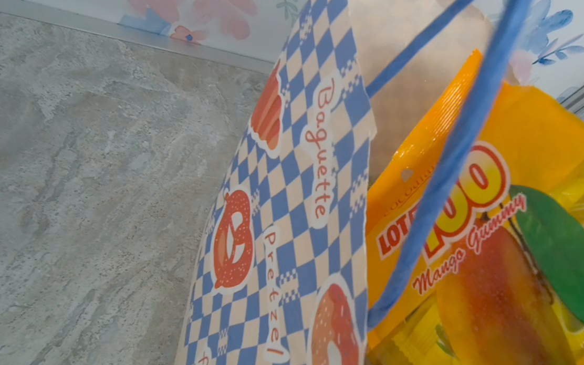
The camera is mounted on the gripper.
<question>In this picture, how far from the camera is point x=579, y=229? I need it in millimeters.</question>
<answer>I'd estimate 110 mm.</answer>
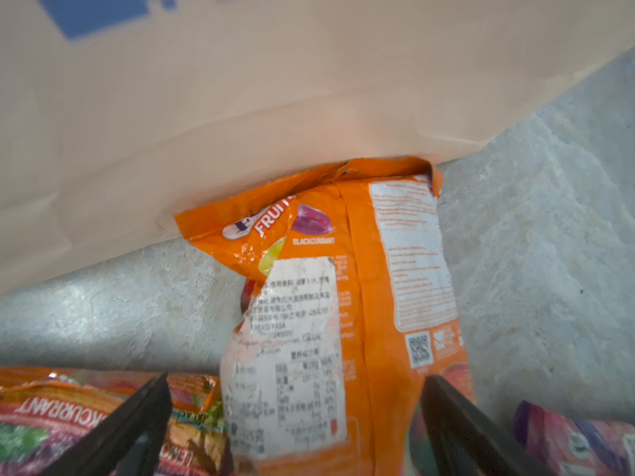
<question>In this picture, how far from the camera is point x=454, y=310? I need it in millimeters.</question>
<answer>I'd estimate 128 mm.</answer>
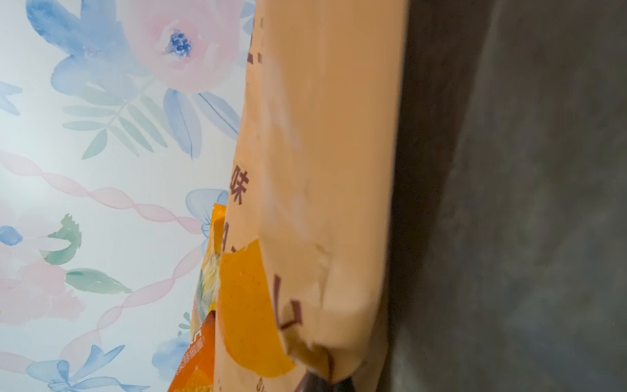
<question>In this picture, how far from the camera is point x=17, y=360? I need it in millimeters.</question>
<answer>I'd estimate 587 mm.</answer>
